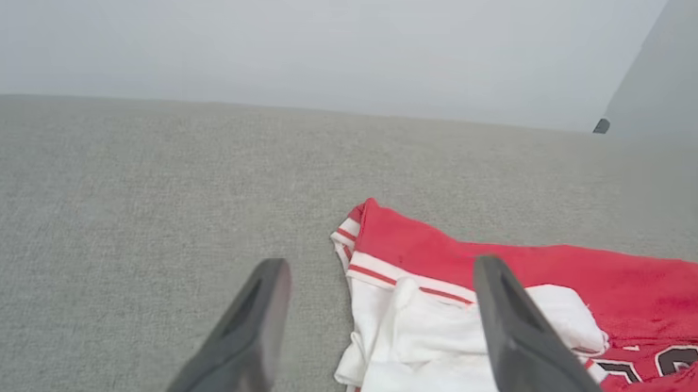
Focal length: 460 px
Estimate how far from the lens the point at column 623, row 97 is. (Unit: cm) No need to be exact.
84cm
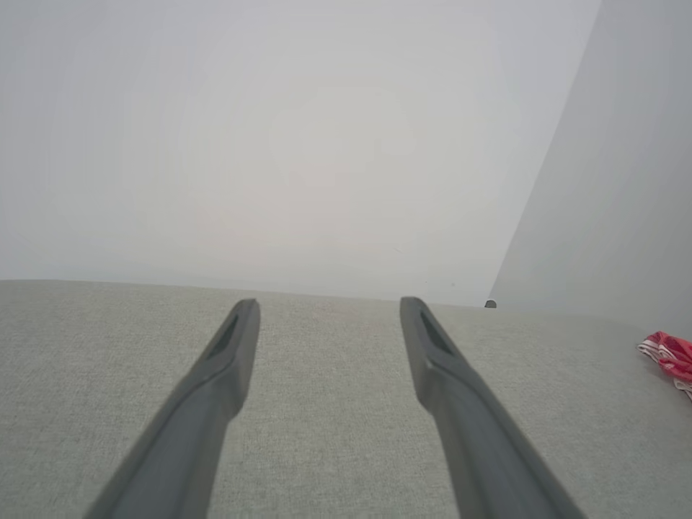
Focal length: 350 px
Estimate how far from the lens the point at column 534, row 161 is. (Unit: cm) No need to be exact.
71cm
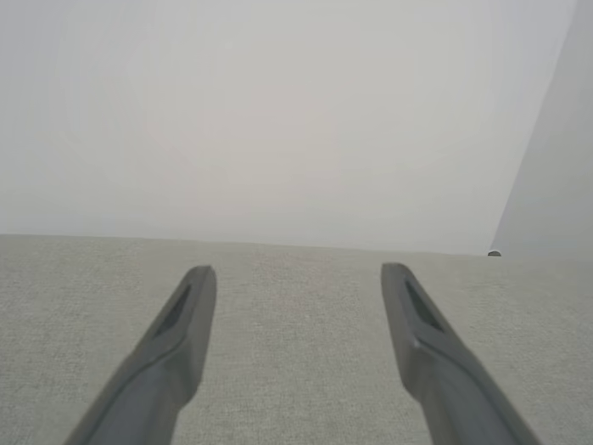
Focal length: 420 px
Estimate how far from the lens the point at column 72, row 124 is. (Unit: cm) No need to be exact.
62cm
